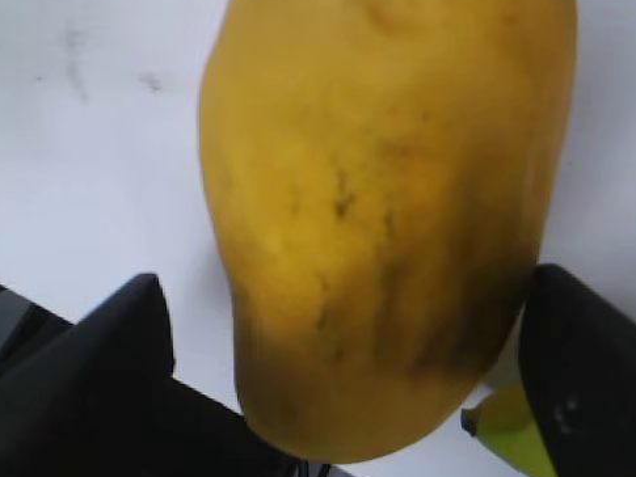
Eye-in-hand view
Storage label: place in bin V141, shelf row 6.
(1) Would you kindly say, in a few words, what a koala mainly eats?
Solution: Eucalyptus leaves
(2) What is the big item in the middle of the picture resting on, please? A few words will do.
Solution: A white surface
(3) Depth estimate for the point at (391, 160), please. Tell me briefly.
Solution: Roughly 91 mm from the viewpoint.
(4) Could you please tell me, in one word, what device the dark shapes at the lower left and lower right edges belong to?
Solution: Gripper
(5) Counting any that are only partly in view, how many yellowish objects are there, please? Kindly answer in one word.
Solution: Two
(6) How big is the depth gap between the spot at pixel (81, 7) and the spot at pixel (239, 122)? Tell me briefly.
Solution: 42 mm farther.
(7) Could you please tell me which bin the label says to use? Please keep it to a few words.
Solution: Bin V141
